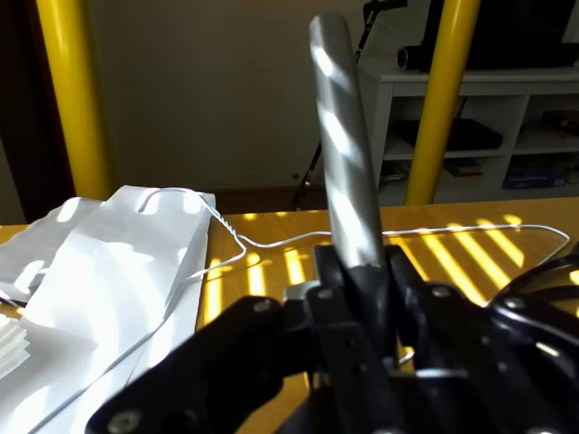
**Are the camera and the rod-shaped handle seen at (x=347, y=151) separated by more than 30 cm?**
No.

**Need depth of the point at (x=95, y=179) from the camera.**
About 69.6 cm.

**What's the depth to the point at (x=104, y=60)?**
About 170.6 cm.

